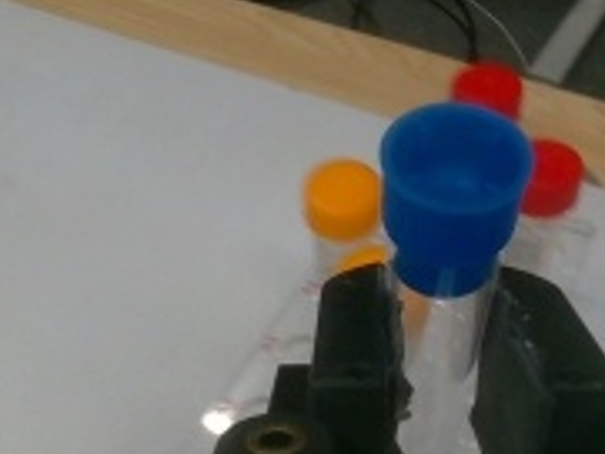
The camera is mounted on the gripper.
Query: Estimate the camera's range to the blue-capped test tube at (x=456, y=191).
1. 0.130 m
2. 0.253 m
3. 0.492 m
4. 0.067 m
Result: 4. 0.067 m
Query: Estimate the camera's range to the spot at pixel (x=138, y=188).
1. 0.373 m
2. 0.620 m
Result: 1. 0.373 m
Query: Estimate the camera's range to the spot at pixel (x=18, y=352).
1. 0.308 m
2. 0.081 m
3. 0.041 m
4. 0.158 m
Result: 1. 0.308 m
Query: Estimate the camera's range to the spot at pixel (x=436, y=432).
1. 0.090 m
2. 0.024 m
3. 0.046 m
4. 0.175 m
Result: 1. 0.090 m
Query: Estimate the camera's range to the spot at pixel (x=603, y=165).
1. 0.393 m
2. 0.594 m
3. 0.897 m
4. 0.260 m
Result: 1. 0.393 m
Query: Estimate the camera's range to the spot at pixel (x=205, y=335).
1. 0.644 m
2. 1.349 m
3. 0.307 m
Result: 3. 0.307 m
